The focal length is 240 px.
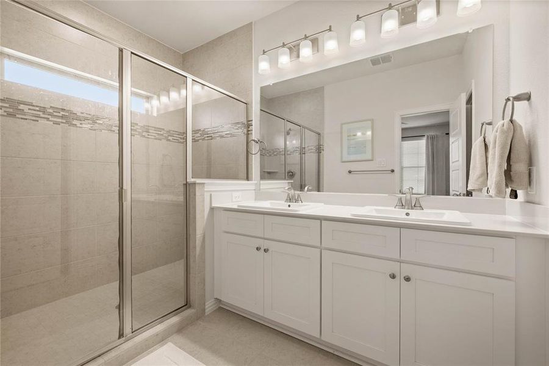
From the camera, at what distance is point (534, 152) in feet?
3.74

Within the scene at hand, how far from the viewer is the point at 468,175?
1.54 metres

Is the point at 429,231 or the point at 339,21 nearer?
the point at 429,231

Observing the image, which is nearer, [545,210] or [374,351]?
[545,210]

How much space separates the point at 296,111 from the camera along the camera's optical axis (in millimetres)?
2250

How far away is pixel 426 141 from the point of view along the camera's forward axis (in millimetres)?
1690

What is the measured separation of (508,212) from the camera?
1.42 meters

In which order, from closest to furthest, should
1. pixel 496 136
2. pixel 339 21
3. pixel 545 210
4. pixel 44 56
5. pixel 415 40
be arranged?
pixel 545 210
pixel 496 136
pixel 44 56
pixel 415 40
pixel 339 21

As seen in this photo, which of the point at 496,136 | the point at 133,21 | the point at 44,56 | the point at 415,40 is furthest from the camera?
the point at 133,21

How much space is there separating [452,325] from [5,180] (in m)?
2.45

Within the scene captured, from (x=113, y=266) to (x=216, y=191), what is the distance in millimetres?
903

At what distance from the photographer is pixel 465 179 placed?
5.08 ft

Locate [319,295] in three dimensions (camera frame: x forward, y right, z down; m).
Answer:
(1.47, 0.28, 0.70)

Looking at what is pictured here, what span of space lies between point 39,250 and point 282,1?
2.78m

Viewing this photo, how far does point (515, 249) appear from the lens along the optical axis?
3.34 ft

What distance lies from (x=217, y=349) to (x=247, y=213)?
92cm

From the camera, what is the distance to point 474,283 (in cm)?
107

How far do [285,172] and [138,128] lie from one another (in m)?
1.29

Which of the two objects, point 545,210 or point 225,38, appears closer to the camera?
point 545,210

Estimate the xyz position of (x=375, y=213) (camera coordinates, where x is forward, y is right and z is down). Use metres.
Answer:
(1.54, 0.66, 0.20)

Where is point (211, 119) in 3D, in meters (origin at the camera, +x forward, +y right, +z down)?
(2.23, -0.60, -0.60)

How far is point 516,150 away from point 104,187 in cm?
234

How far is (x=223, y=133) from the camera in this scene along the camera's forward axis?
237cm
